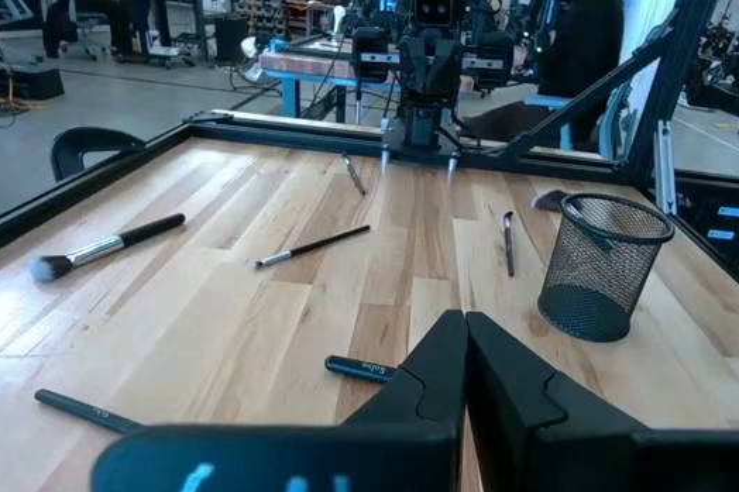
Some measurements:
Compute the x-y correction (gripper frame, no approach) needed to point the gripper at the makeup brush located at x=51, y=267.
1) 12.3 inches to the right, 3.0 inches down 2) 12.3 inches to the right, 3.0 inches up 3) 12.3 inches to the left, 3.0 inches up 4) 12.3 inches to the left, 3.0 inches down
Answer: 4) 12.3 inches to the left, 3.0 inches down
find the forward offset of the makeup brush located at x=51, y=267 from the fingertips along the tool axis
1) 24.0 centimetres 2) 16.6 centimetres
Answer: 1) 24.0 centimetres
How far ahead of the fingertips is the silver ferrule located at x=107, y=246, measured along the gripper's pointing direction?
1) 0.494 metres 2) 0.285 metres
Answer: 2) 0.285 metres
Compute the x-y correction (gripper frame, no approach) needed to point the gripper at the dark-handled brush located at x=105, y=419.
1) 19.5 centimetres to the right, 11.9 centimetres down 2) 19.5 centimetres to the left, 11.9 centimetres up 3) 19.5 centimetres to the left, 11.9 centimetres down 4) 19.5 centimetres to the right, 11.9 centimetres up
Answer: 3) 19.5 centimetres to the left, 11.9 centimetres down
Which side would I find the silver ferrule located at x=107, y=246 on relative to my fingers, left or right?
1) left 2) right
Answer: 1) left
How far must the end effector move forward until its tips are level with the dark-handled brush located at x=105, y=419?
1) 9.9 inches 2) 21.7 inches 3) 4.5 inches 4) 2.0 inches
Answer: 3) 4.5 inches
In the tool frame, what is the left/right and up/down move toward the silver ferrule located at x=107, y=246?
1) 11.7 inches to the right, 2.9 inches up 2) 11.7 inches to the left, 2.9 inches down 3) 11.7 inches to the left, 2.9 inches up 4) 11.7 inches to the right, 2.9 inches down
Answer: 2) 11.7 inches to the left, 2.9 inches down
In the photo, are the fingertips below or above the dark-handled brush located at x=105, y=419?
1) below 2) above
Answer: 2) above
